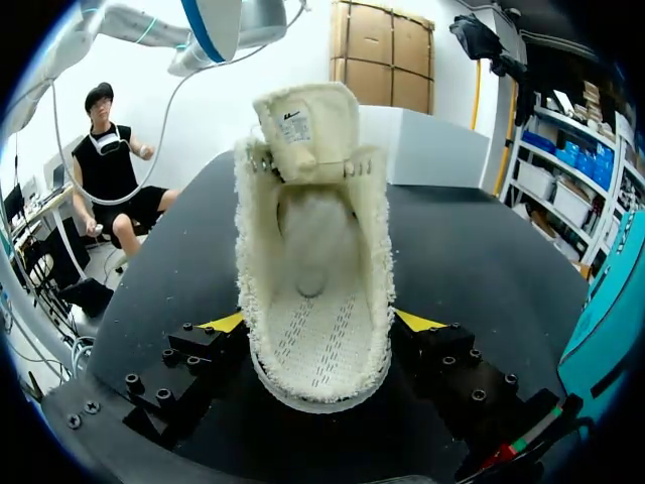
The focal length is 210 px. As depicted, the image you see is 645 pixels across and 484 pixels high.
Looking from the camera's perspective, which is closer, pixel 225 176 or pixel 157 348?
pixel 157 348

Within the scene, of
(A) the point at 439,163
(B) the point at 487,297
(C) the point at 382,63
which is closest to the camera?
(B) the point at 487,297

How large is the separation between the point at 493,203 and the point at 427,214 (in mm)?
249

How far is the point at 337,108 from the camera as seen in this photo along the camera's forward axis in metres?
0.131

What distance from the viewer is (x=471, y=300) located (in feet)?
0.481

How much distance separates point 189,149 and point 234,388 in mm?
1642

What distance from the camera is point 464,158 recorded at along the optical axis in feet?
1.226

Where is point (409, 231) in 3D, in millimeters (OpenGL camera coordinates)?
(100, 10, -236)

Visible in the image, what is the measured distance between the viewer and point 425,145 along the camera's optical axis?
33.6cm

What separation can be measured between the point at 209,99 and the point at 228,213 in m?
1.406

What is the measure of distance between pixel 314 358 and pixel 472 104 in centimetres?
163.8

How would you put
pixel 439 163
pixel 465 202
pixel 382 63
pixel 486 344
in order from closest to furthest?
pixel 486 344, pixel 465 202, pixel 439 163, pixel 382 63

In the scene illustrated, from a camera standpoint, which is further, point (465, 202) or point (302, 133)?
point (465, 202)

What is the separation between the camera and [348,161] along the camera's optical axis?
142 mm

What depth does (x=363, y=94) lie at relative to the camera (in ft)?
3.799

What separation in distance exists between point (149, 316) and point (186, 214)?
17.2cm

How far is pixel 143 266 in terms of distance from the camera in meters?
0.157

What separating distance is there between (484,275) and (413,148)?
0.848ft

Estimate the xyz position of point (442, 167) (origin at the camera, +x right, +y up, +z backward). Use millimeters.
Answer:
(245, 148, -374)

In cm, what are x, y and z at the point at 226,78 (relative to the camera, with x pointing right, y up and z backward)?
(-66.0, 108.7, -101.3)

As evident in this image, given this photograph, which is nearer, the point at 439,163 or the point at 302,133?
the point at 302,133

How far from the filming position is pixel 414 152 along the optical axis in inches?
13.38

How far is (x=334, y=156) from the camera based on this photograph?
140 mm
